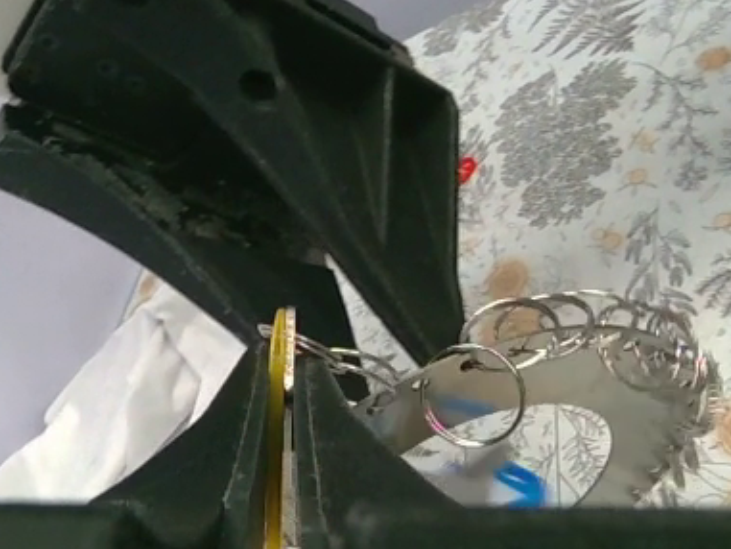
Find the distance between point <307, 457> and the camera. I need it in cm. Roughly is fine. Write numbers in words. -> Nine centimetres.
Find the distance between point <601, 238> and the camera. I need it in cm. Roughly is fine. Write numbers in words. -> Forty-five centimetres.
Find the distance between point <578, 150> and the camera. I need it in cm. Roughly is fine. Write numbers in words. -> Fifty-one centimetres.
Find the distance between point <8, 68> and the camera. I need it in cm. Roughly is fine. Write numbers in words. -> Eighteen centimetres.
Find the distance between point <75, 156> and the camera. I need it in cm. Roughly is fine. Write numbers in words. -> Eighteen centimetres.
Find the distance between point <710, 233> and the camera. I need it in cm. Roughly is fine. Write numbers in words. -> Forty-one centimetres.
